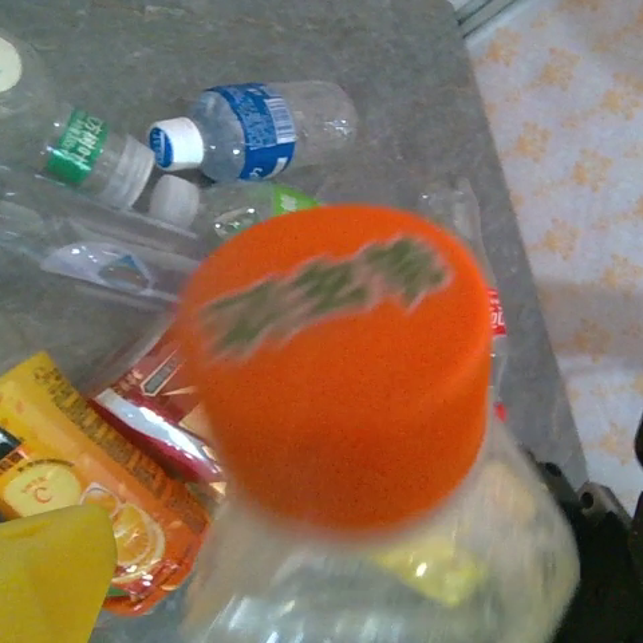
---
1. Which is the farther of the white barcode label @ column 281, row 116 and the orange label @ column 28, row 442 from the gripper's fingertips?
The white barcode label.
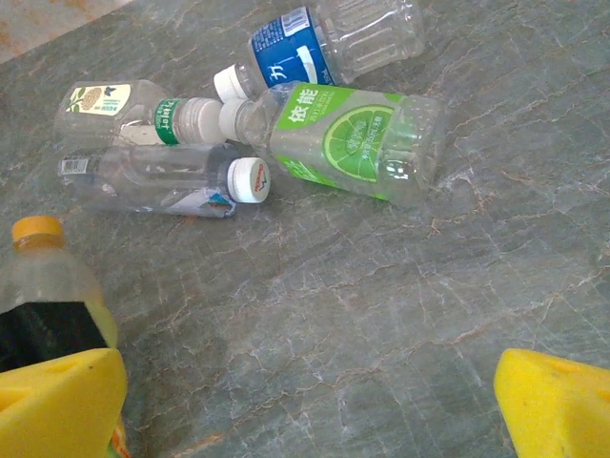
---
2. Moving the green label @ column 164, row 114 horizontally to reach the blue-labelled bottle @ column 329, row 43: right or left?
Right.
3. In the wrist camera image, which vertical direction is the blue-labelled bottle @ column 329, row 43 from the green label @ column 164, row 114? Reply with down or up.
Up.
